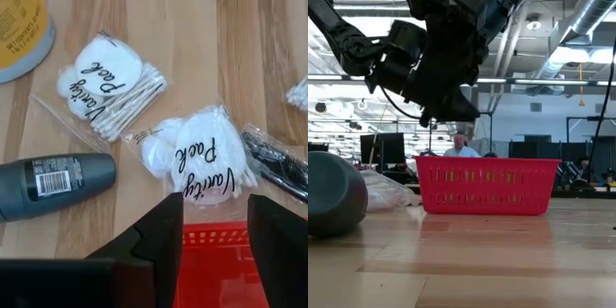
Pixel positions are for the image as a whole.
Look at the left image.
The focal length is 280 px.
- Is the black comb at (305, 175) found on the right side of the jaws from the camera's view? (Y/N)
- Y
- If the hand keeps moving straight where it points, how far until the fingertips are level with the grey roll-on at (31, 184)? (in millimetres)
- 84 millimeters
- What is the lateral distance, with direction, from the gripper tips to the grey roll-on at (31, 184)? (in millimetres)
- 126 millimeters to the left
- How far does the black comb at (305, 175) lie from the point of view of this shot? (in millimetres)
- 238 millimeters
